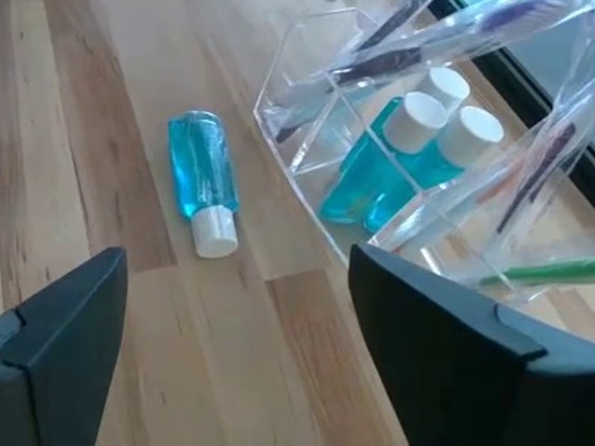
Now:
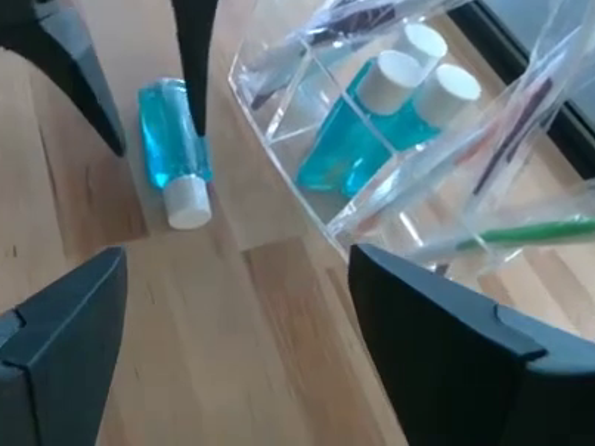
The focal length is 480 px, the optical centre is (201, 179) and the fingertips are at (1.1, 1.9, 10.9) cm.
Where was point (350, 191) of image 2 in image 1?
[372, 225]
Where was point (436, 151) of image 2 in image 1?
[459, 189]
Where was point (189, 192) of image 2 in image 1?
[217, 222]
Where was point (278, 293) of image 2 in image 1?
[301, 323]
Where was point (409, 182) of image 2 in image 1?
[432, 218]
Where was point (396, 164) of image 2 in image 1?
[420, 201]
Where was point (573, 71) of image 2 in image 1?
out of view
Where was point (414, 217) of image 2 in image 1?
[435, 254]
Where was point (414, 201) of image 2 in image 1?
[436, 237]
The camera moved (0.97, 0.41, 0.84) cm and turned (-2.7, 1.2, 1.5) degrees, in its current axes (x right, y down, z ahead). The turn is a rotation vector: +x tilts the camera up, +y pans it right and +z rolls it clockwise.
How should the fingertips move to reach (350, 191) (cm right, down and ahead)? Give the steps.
Same point in image 1: (372, 225)
Lens distortion: small, but the shift is too small to rely on once the turn is undone
Depth ≈ 27.3 cm
Right of the camera = (x - centre x) · depth / focal length = (350 - 201) · 27.3 / 480 = 8.5 cm
Down from the camera = (y - centre y) · depth / focal length = (191 - 179) · 27.3 / 480 = 0.7 cm
From the fingertips = (right, down, depth) - fingertips = (8.5, 0.7, 27.3) - (1.1, 1.9, 10.9) = (7.4, -1.2, 16.4) cm
Between the fingers? no
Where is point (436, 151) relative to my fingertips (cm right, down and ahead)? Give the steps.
Same point in image 1: (459, 189)
Lens distortion: small, but the shift is too small to rely on once the turn is undone
Depth ≈ 20.8 cm
Right of the camera = (x - centre x) · depth / focal length = (436 - 201) · 20.8 / 480 = 10.2 cm
Down from the camera = (y - centre y) · depth / focal length = (151 - 179) · 20.8 / 480 = -1.2 cm
From the fingertips = (right, down, depth) - fingertips = (10.2, -1.2, 20.8) - (1.1, 1.9, 10.9) = (9.1, -3.1, 9.9) cm
Between the fingers? no
